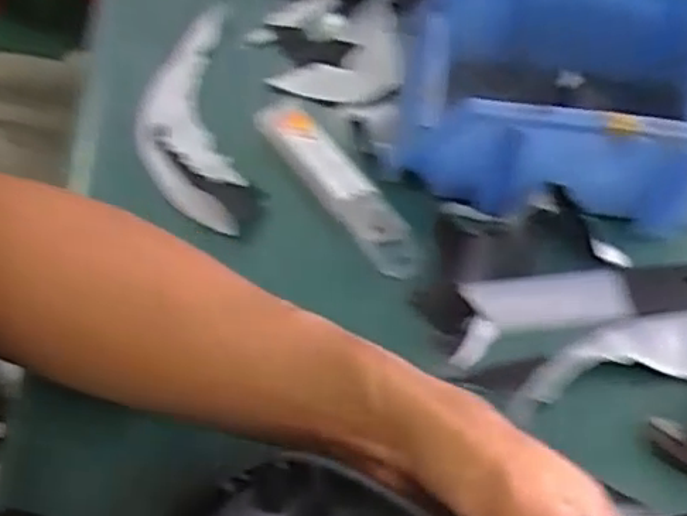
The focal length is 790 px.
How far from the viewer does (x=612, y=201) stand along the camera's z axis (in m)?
0.40

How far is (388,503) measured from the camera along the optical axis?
0.872ft

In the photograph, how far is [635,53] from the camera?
0.47 m

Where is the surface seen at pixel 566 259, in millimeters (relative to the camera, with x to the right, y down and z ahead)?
(116, 1, 408)

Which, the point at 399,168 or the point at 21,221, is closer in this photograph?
the point at 21,221

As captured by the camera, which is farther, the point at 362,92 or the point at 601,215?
the point at 362,92

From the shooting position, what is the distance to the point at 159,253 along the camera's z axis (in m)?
0.33

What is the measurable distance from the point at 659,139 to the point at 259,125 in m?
0.21

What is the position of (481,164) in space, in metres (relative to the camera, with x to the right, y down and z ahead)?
(0.069, -0.046, 0.402)

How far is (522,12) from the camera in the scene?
457 millimetres

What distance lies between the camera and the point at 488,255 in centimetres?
40.6

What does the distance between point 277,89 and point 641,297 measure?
241 mm

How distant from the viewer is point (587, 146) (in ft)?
1.24

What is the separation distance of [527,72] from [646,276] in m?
0.15

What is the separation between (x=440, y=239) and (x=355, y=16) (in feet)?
0.58

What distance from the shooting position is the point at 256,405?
308 mm

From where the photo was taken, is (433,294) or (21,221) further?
(433,294)

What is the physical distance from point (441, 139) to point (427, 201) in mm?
43

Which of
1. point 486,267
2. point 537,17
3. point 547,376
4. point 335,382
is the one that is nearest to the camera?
point 335,382

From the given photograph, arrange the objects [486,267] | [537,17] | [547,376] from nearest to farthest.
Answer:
1. [547,376]
2. [486,267]
3. [537,17]

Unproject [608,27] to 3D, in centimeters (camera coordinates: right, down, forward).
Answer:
(15.0, -12.9, 45.6)

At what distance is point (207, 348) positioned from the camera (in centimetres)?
30.8

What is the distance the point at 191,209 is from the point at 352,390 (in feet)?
0.58
